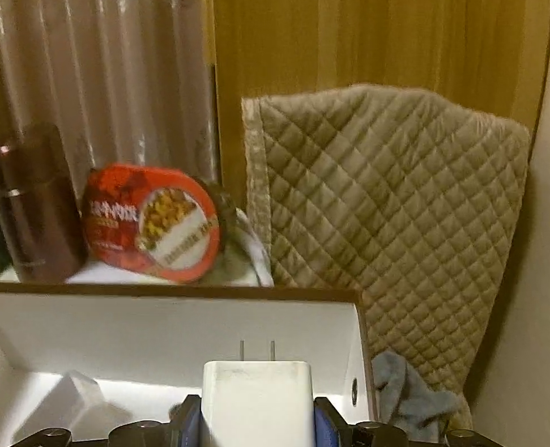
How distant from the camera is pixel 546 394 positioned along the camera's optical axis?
0.56 m

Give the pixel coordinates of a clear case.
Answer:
(77,400)

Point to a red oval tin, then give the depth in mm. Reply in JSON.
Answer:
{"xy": [151, 222], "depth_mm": 480}

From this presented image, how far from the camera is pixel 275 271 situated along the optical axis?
0.57 meters

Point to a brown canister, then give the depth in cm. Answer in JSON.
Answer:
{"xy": [32, 208], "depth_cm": 45.3}

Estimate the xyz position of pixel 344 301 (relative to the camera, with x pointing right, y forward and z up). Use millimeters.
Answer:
(48, 289, -53)

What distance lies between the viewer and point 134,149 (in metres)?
1.36

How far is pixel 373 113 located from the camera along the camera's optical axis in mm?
519

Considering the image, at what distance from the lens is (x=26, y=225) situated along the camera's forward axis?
1.506 feet

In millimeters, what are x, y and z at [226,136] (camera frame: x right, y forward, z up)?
(-63, 563, 118)

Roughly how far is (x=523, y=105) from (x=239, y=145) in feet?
1.47

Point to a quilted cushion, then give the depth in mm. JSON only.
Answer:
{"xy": [389, 230], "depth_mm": 580}

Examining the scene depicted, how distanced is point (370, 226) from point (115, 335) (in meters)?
0.37

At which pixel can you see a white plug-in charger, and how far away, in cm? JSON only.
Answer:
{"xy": [259, 431], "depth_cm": 11.5}

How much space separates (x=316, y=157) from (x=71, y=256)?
337 mm

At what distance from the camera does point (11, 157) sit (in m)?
0.42

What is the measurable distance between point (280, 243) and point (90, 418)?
0.34 metres

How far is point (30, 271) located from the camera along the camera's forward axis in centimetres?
48.1

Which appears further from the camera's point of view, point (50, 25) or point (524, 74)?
point (50, 25)

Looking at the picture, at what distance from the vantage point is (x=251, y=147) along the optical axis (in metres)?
0.52

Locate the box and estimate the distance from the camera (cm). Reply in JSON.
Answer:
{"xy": [168, 327], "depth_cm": 31.2}

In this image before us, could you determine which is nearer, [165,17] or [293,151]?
[293,151]

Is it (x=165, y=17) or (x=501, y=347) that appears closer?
(x=501, y=347)
